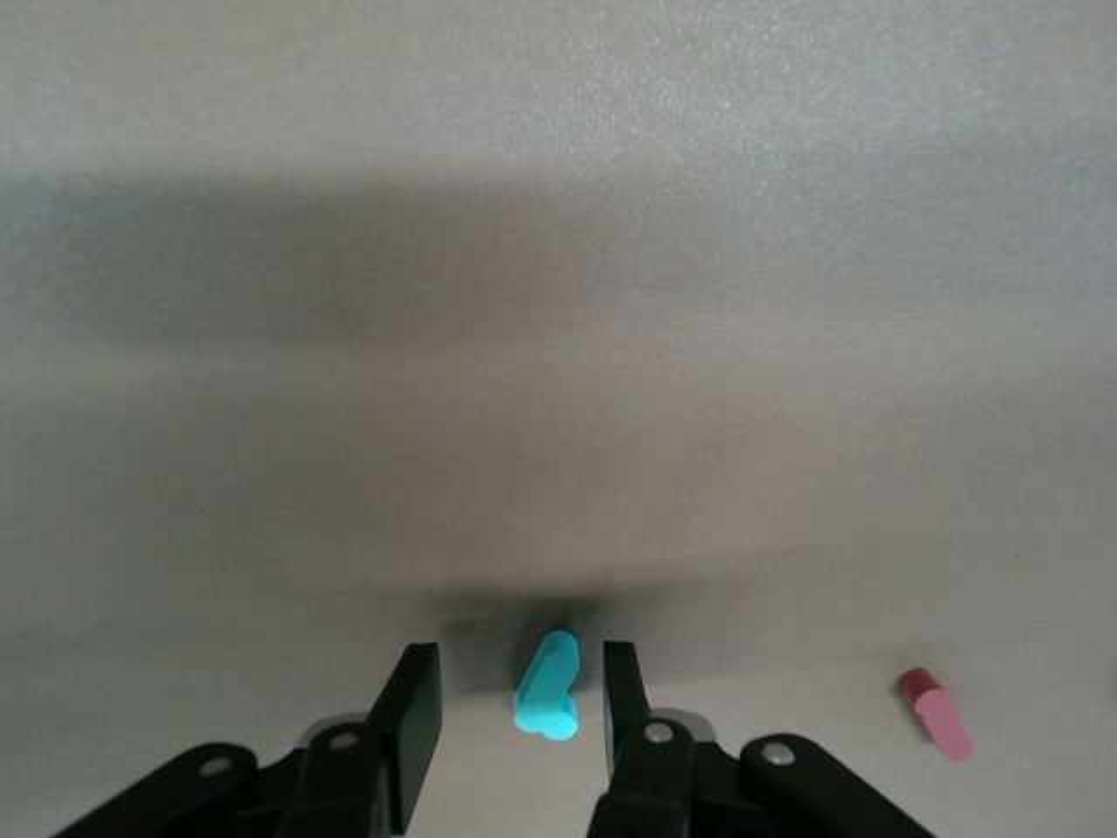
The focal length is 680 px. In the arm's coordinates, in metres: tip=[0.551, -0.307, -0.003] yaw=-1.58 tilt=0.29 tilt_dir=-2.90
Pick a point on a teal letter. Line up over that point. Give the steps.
Teal letter: pixel (548, 686)
Spot straight below the gripper: (521, 682)
Error right in the image ~ 0.006 m
Error up in the image ~ 0.003 m
Image right, in the arm's axes = (cos(yaw), sin(yaw)) = (cos(-1.58), sin(-1.58)) = (-0.009, -1.000)
Image up, in the arm's axes = (-sin(yaw), cos(yaw)) = (1.000, -0.009)
Move = error right * image right + error up * image up = 0.006 * (-0.009, -1.000) + 0.003 * (1.000, -0.009) = (0.003, -0.006) m
New position = tip + move = (0.551, -0.307) + (0.003, -0.006) = (0.554, -0.313) m
Distance to move = sqrt(0.003**2 + (-0.006)**2) = 0.007 m
Already lined up (within 0.02 m)? 0.007 < 0.02, so yes
